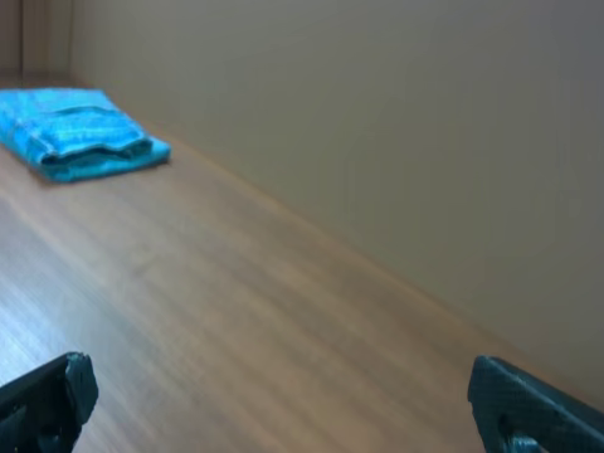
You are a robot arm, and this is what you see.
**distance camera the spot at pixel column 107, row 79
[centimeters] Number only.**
89.9

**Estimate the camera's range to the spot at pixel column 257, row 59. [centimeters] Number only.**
68.5

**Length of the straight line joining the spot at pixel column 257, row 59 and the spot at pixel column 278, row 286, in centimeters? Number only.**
38.8

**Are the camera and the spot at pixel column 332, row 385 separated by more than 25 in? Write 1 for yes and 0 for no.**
0

